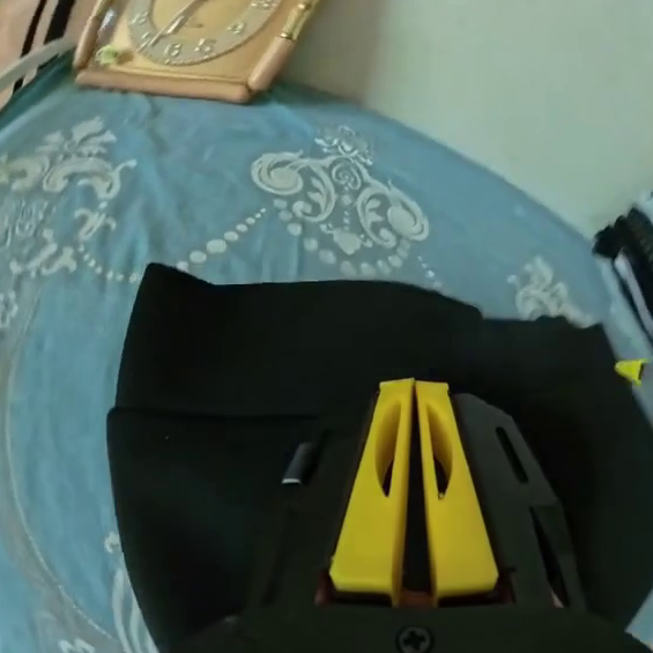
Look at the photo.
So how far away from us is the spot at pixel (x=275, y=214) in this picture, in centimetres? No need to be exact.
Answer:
46 centimetres.
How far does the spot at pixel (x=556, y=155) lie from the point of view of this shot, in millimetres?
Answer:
781 millimetres.
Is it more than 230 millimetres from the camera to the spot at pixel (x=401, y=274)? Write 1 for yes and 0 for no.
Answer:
1
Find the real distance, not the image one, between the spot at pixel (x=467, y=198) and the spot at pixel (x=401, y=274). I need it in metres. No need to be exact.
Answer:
0.37 metres.
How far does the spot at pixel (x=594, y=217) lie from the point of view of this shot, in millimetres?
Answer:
901 millimetres.
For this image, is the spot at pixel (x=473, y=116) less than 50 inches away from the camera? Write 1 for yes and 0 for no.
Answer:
1
